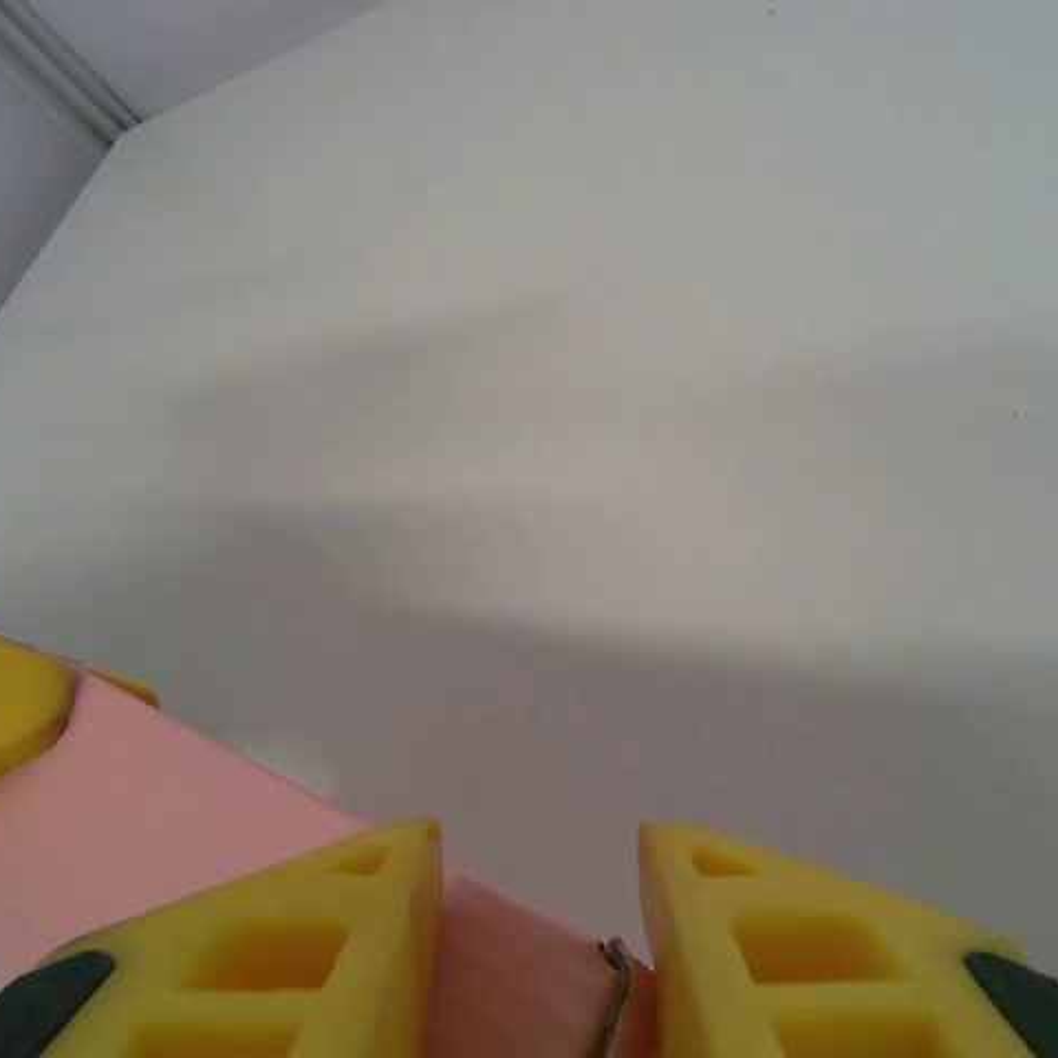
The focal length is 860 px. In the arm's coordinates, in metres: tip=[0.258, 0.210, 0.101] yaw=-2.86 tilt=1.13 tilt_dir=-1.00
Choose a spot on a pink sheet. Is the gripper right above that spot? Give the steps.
Pink sheet: pixel (40, 869)
Going straight down, the gripper lands at: (802, 954)
Error right in the image ~ -0.075 m
Error up in the image ~ 0.004 m
Image right, in the arm's axes = (cos(yaw), sin(yaw)) = (cos(-2.86), sin(-2.86)) = (-0.961, -0.278)
Image up, in the arm's axes = (-sin(yaw), cos(yaw)) = (0.278, -0.961)
Move = error right * image right + error up * image up = -0.075 * (-0.961, -0.278) + 0.004 * (0.278, -0.961) = (0.073, 0.017) m
Target = tip + move = (0.258, 0.210) + (0.073, 0.017) = (0.331, 0.227) m
Distance to move = sqrt(0.073**2 + 0.017**2) = 0.075 m
Lined up (within 0.02 m)? 0.075 >= 0.02, so no
